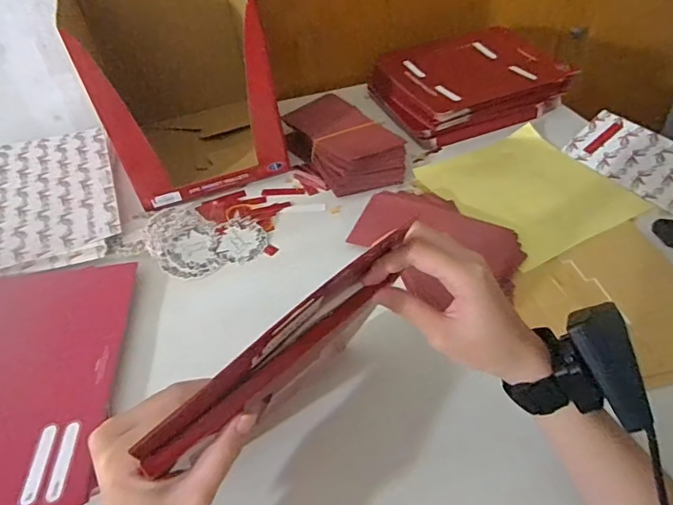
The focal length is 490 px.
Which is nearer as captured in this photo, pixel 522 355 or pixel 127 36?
pixel 522 355

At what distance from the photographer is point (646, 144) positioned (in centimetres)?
65.1

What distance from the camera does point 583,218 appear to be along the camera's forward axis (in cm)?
59.2

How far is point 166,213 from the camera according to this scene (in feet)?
2.081

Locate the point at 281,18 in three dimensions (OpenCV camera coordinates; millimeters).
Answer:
(-92, -389, 810)

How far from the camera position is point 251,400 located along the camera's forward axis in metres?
0.285

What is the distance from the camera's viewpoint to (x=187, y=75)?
2.488 feet

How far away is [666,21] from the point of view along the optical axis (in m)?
1.175

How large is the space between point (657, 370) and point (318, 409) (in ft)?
1.051

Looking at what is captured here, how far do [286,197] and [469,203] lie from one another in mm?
244

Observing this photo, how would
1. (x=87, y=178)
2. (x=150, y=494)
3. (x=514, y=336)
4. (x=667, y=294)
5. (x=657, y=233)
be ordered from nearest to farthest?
(x=150, y=494)
(x=514, y=336)
(x=667, y=294)
(x=657, y=233)
(x=87, y=178)

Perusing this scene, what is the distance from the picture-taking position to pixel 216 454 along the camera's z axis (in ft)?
0.888

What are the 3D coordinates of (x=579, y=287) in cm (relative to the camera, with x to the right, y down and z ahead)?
(26.2, 3.8, 52.7)

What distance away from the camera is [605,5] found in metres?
1.089

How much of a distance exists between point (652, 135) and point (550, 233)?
0.229 m

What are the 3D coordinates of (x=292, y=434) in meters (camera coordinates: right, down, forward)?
(-0.040, 0.165, 0.449)

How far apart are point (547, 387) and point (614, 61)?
3.886 ft

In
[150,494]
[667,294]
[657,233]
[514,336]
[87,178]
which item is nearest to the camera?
[150,494]

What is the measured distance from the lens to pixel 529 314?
1.668 feet

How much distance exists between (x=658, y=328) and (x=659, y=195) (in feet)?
0.693

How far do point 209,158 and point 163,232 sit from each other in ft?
0.587

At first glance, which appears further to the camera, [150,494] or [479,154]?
[479,154]

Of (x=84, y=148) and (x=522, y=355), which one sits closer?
(x=522, y=355)
